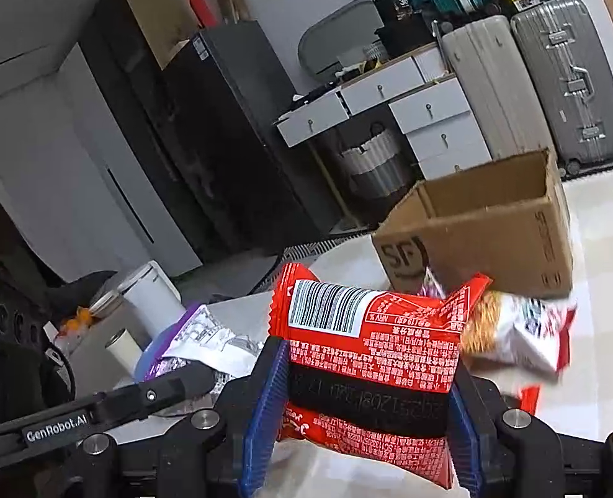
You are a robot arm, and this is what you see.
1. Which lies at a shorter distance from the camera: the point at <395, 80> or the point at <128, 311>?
point at <128, 311>
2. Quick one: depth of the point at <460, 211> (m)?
0.52
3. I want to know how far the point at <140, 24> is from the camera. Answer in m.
2.25
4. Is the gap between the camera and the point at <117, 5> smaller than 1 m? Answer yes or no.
no
